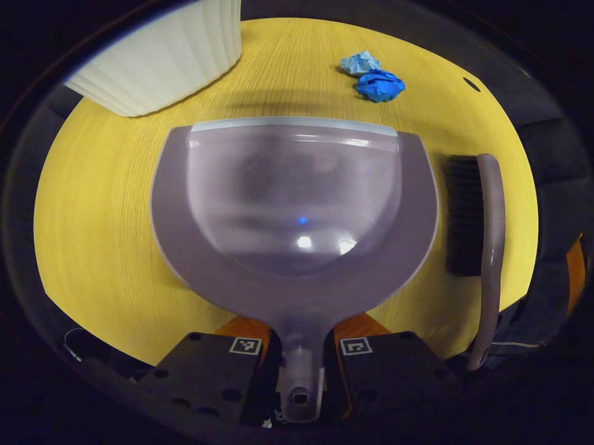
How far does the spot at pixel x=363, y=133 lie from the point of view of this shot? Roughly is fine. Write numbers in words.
one hundred fifty-eight millimetres

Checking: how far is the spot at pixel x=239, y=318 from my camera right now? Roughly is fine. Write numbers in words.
one hundred five millimetres

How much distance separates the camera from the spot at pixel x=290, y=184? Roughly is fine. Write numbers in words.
one hundred sixty-one millimetres

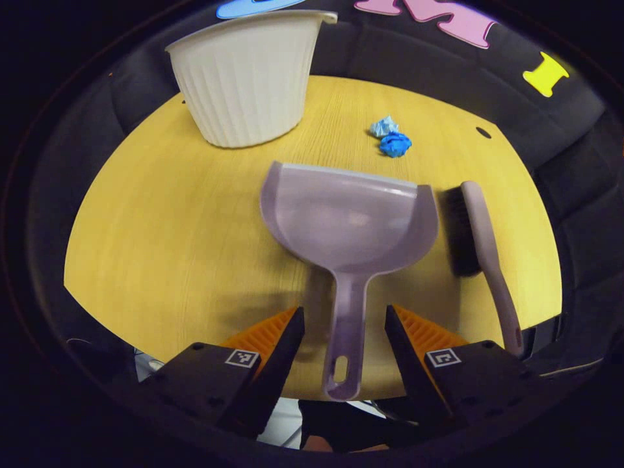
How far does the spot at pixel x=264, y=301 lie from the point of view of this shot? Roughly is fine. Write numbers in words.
two hundred twelve millimetres

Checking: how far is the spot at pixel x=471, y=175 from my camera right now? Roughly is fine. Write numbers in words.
three hundred seven millimetres

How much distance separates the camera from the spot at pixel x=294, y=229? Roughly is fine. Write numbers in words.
two hundred forty-four millimetres

